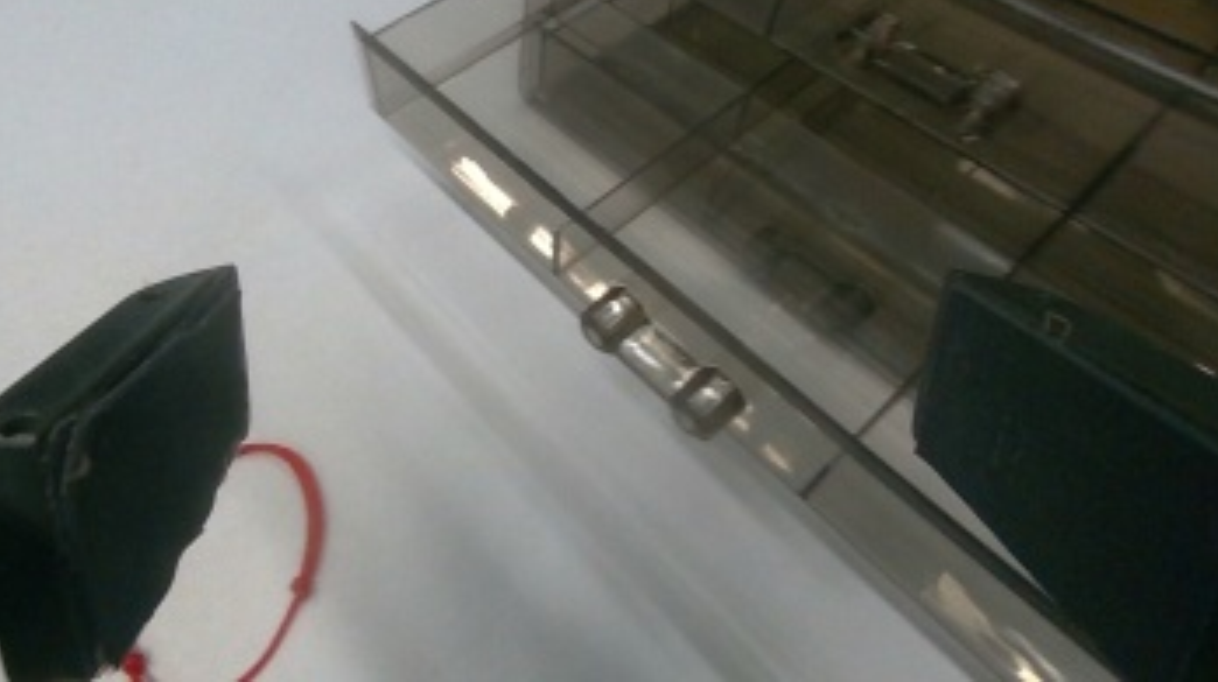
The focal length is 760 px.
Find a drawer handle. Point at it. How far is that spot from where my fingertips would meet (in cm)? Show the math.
Where the fingertips would meet: pixel (563, 306), depth ≈ 11.2 cm
Drawer handle: pixel (698, 389), depth ≈ 14.6 cm
Ahead = object depth − fingertip depth = 14.6 − 11.2 = 3.4 cm
Right of the fingertips ≈ 2.9 cm
Down from the fingertips ≈ 1.8 cm
Distance = √(ahead² + right² + down²) = √(3.4² + 2.9² + 1.8²) = 4.8 cm
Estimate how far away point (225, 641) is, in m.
0.166
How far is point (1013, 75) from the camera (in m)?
0.139
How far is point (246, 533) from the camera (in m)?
0.180
